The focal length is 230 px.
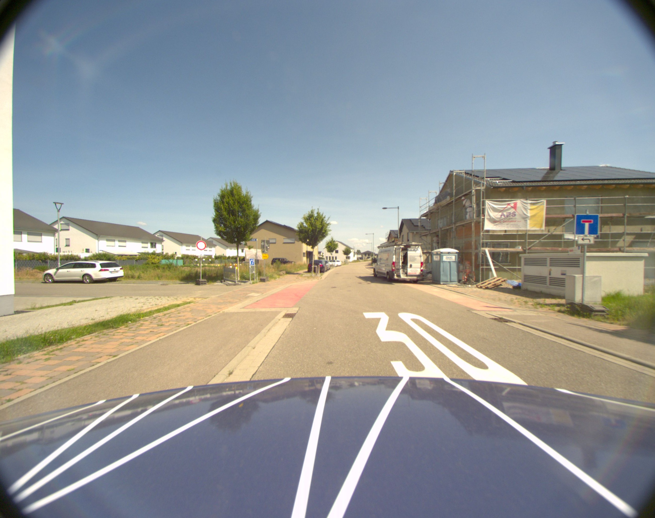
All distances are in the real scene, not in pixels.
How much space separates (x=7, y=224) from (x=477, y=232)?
2155 centimetres

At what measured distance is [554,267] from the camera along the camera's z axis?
9.50 m

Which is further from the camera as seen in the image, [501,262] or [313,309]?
[501,262]

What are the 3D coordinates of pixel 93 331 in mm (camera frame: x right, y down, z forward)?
(-5092, 1520, 4981)

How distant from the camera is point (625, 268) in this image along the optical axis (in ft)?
27.0

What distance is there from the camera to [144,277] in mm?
16948

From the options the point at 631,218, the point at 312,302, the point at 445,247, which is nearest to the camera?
the point at 312,302

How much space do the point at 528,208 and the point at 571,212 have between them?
344cm

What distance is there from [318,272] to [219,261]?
43161mm

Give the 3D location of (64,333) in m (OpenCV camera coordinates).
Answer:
(-5.93, 1.62, 5.15)

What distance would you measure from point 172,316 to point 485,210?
17.0 m

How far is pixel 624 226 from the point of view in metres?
13.2

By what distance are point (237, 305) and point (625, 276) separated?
46.2 feet

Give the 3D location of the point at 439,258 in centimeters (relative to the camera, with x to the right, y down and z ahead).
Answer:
(682, -18, 1417)

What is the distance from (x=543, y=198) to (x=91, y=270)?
28.9 meters

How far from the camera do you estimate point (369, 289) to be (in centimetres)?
1275

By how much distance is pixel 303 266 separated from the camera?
3519 centimetres

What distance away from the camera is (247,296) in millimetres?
10480

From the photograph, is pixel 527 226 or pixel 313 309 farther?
pixel 527 226

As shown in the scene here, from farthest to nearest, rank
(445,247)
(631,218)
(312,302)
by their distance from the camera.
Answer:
(445,247)
(631,218)
(312,302)

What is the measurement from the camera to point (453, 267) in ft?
45.8

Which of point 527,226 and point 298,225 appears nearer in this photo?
point 527,226

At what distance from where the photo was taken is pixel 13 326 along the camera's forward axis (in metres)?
5.77
